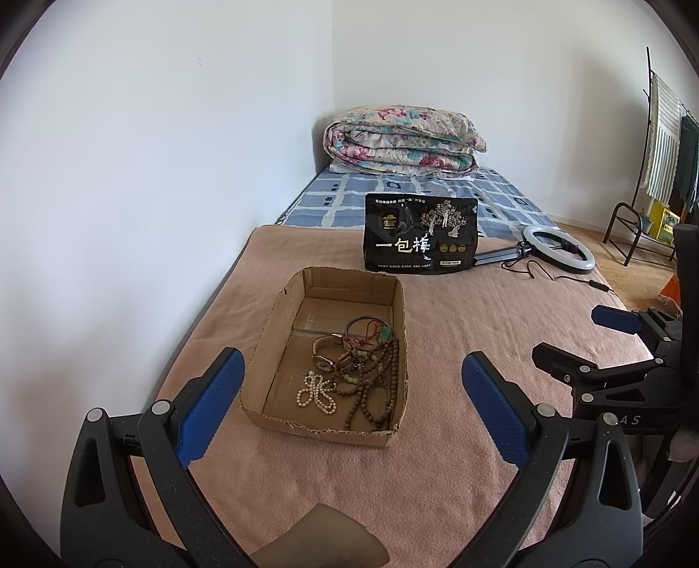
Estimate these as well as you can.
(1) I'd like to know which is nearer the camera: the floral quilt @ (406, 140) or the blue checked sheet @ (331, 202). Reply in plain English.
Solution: Weighing the floral quilt @ (406, 140) against the blue checked sheet @ (331, 202) for camera distance, the nearer is the blue checked sheet.
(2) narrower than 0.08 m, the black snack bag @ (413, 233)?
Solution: no
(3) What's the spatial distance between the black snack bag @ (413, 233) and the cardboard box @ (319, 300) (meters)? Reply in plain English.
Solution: A string stretched from the black snack bag @ (413, 233) to the cardboard box @ (319, 300) would measure 0.222 m.
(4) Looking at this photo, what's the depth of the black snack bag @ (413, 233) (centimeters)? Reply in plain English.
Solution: From the viewpoint of this photo, the black snack bag @ (413, 233) is 50.9 cm away.
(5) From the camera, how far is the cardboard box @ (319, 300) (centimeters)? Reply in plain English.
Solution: Looking through the camera, the cardboard box @ (319, 300) is about 45.6 cm away.
